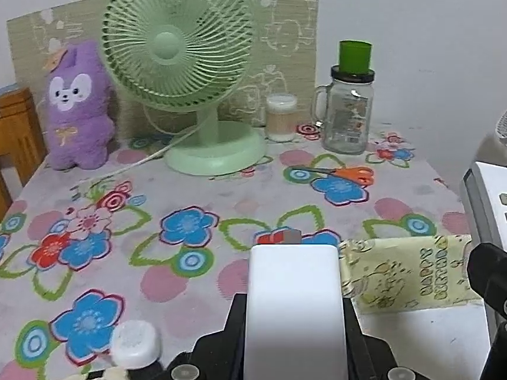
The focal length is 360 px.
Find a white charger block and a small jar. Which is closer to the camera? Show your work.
White charger block: pixel (292, 324), depth ≈ 8.8 cm
Small jar: pixel (282, 115), depth ≈ 61.4 cm
Depths: 8.8 < 61.4
Closer to the camera: white charger block
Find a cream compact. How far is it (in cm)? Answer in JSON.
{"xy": [105, 379], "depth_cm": 25.5}
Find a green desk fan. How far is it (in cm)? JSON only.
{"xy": [184, 60], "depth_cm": 39.8}
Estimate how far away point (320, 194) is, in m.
0.51
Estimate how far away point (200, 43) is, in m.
0.39
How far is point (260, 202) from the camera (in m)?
0.48
